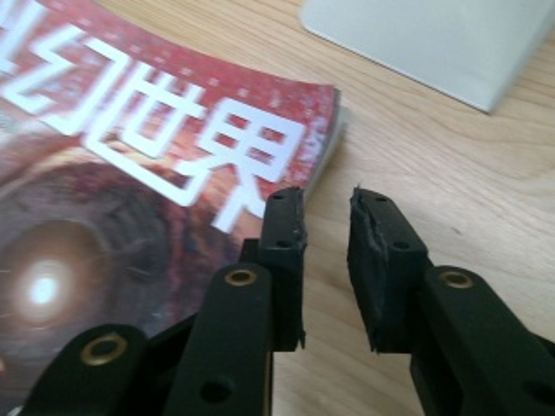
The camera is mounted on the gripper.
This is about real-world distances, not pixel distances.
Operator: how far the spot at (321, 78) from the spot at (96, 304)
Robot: Approximately 111mm.
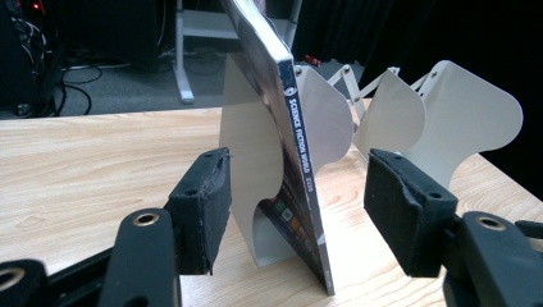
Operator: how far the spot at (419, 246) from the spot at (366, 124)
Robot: Approximately 379mm.
